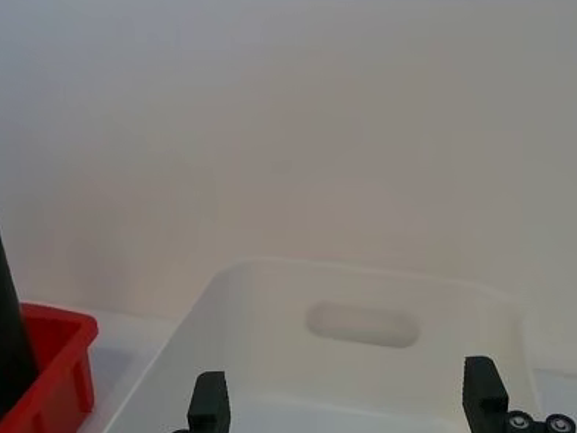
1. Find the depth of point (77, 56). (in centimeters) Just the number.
42.9
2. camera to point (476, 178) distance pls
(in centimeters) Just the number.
39.9
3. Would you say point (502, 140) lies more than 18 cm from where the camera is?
Yes
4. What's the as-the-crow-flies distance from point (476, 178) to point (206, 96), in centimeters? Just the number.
20.1
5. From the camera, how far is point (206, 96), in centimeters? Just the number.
42.0
